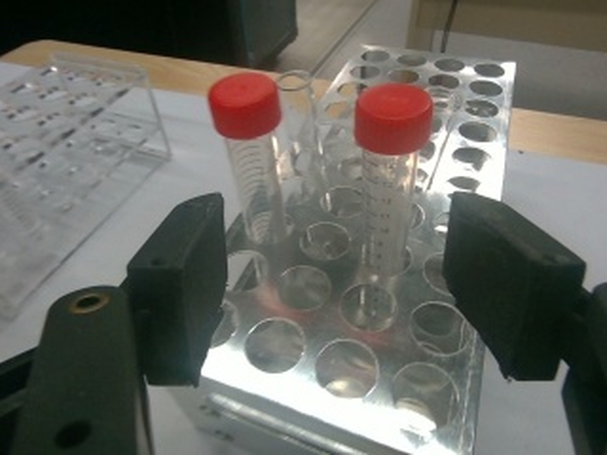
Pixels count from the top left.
- Tell me how wide the red cap located at [395, 105] is. Report lengths in millimeters.
- 20 millimetres
- the depth at the red cap located at [395, 105]?
(a) 109 millimetres
(b) 160 millimetres
- a
